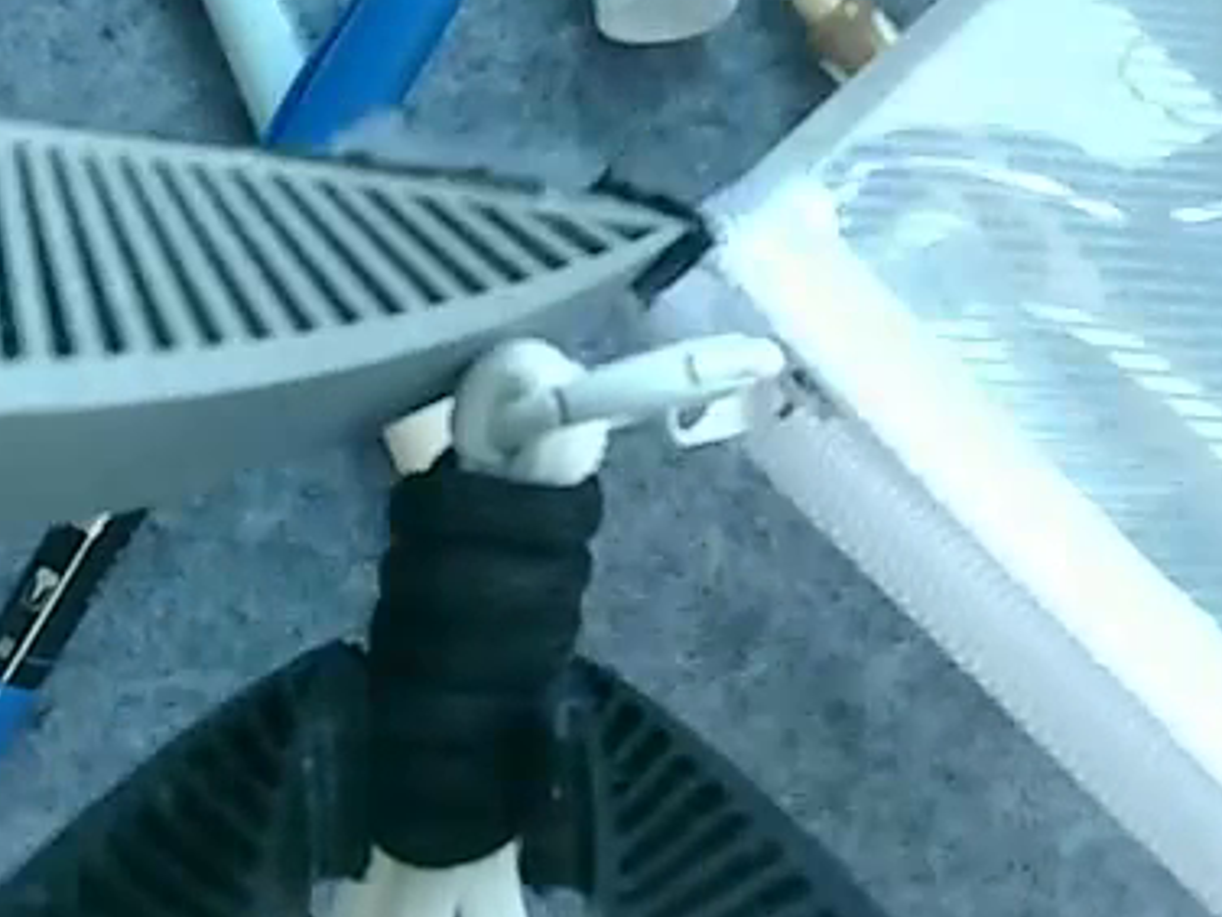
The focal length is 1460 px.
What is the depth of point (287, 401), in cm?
9.9
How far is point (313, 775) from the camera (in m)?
0.111
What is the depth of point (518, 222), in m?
0.115
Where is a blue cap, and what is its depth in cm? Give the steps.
Location: (388, 27)
Edge pixels: (330, 34), (410, 83)
Apparent size = sqrt((410 - 330)**2 + (83 - 34)**2) = 94 px
Real size ~ 1.3 cm
Depth = focal length * real size / apparent size = 1460 * 1.3 / 94 = 20.2 cm
